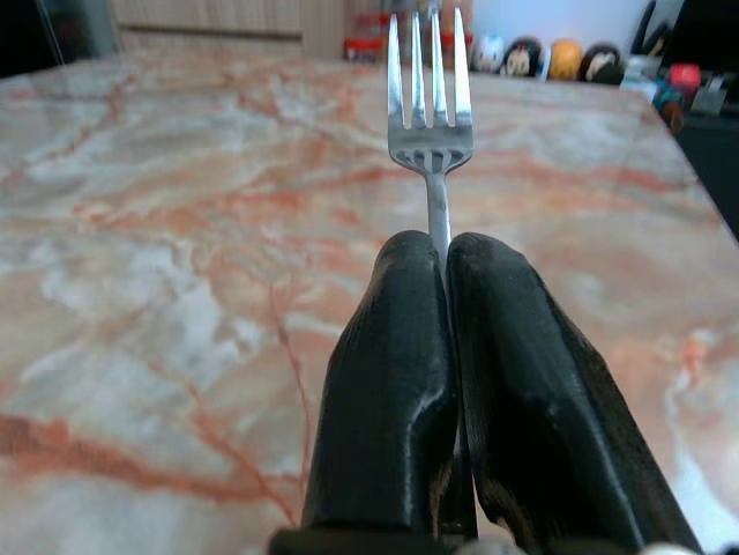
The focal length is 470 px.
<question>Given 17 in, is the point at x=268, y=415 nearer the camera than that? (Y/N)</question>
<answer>Y</answer>
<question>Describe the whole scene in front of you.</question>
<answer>Your black gripper fingers are closed around a four-tined metal fork over a glossy tabletop with a cream and reddish-orange marbled pattern. Along the far edge there are several small, round, colourful figures and other blurry items. A light wooden panel can be seen at the back left.</answer>
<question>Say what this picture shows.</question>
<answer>Two black gripper fingers hold a silver fork upright, tines pointing away, above a marble-patterned surface.</answer>
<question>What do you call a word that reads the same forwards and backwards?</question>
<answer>A palindrome</answer>
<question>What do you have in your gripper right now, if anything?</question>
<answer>A metal fork</answer>
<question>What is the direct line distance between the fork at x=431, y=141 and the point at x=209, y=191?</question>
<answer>My estimate is 11.0 in.</answer>
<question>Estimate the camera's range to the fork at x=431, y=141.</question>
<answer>Close to 5.0 in.</answer>
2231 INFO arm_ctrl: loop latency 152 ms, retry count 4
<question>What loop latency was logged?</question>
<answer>The logged loop latency was 152 ms.</answer>
